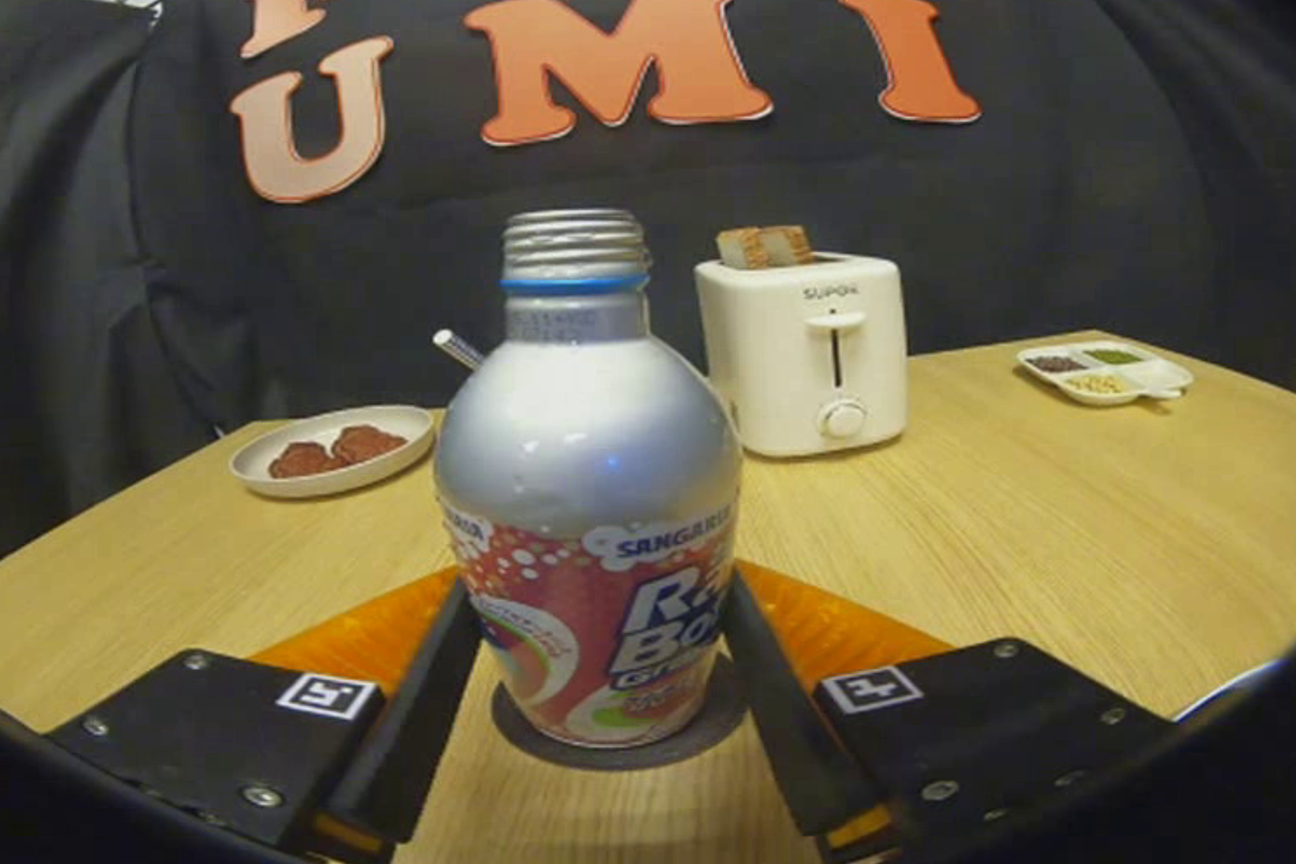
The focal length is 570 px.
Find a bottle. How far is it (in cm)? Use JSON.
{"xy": [587, 489], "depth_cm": 9.6}
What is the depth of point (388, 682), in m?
0.086
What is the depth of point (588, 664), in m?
0.113
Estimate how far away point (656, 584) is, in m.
0.105
